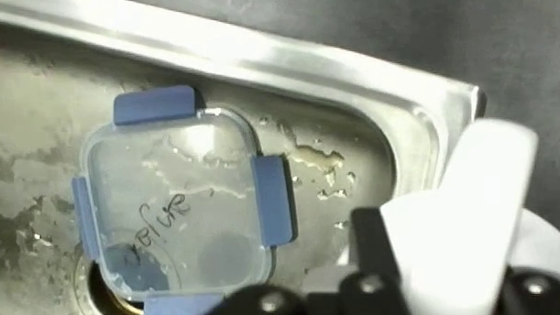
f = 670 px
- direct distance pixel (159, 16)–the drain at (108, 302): 32.6 cm
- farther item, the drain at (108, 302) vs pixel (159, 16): the drain at (108, 302)
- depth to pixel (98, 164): 64.2 cm
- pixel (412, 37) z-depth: 43.4 cm
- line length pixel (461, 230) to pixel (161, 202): 50.7 cm
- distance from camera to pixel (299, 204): 60.1 cm
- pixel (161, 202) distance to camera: 62.7 cm
